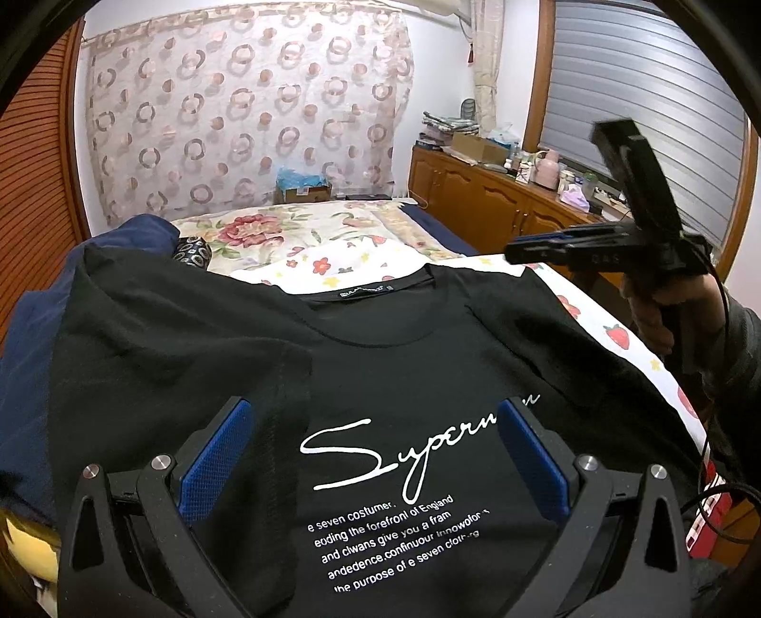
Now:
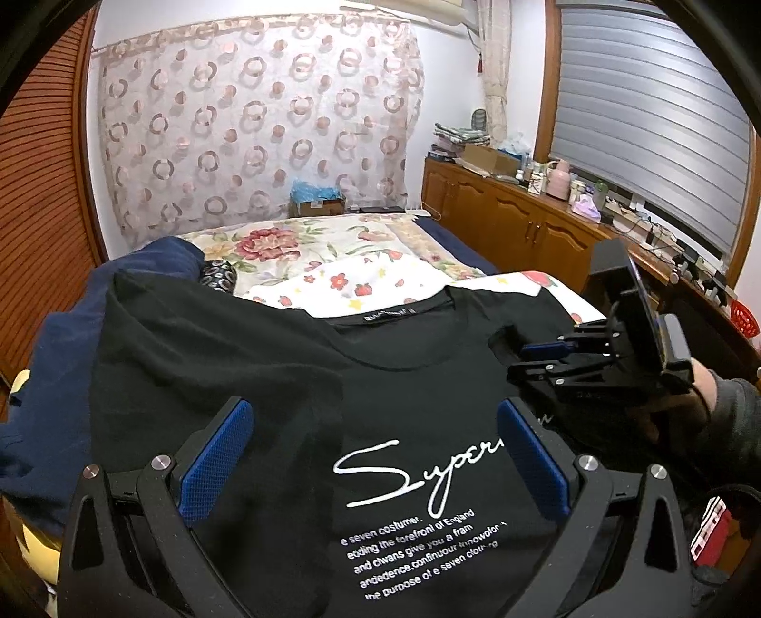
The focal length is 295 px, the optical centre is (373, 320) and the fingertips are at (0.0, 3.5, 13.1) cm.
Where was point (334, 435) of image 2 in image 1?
[301, 413]
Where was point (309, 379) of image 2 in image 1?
[278, 355]
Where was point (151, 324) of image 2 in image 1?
[117, 295]
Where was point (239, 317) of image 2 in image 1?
[210, 292]
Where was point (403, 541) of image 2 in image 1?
[374, 528]
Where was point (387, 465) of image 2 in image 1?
[358, 445]
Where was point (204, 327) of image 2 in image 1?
[172, 301]
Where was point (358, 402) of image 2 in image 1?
[328, 379]
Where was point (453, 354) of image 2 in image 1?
[431, 332]
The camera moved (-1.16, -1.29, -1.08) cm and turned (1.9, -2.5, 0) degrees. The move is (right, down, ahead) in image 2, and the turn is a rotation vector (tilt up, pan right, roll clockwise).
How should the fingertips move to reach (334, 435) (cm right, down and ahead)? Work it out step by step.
Match in image 1: (301, 413)
Lens distortion: too large to triangulate
Estimated depth ≈ 18.6 cm
Right of the camera ≈ -2.6 cm
Down from the camera ≈ 7.7 cm
Offset = (right, down, depth) − fingertips = (-2.6, 7.7, 18.6) − (0.0, 3.5, 13.1) = (-2.6, 4.2, 5.5) cm
Between the fingers? no
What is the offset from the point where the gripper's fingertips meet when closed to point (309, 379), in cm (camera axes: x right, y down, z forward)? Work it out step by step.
Match in image 1: (278, 355)
Lens distortion: too large to triangulate
Estimated depth ≈ 20.9 cm
Right of the camera = (x − centre x) × depth / focal length = (309 − 373) × 20.9 / 295 = -4.5 cm
Down from the camera = (y − centre y) × depth / focal length = (379 − 320) × 20.9 / 295 = 4.2 cm
Offset = (right, down, depth) − fingertips = (-4.5, 4.2, 20.9) − (0.0, 3.5, 13.1) = (-4.5, 0.7, 7.8) cm
Between the fingers? no
